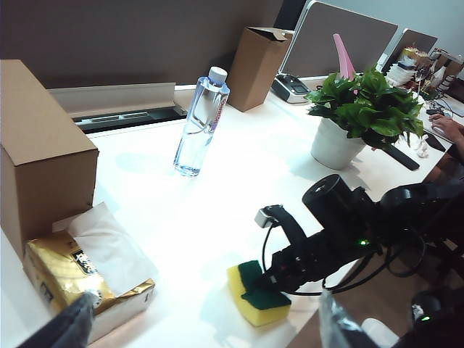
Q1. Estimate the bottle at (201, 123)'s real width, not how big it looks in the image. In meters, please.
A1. 0.060 m

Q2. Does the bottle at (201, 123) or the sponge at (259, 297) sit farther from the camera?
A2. the bottle

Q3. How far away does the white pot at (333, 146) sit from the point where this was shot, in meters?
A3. 0.916 m

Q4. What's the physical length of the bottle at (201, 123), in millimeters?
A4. 235 mm

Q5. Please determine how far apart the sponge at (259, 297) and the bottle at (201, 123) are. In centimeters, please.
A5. 33.1 cm

